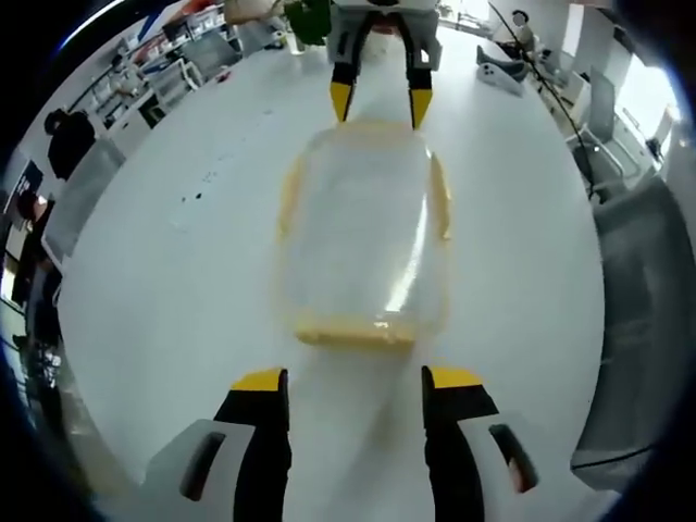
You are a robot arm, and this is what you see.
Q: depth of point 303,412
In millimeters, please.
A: 158 mm
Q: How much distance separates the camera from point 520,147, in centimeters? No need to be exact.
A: 27 cm
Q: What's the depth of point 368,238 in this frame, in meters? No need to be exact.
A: 0.21 m
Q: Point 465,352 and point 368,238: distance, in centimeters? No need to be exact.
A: 14 cm
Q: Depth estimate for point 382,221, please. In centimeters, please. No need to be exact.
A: 22 cm
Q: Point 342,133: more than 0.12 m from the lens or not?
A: yes
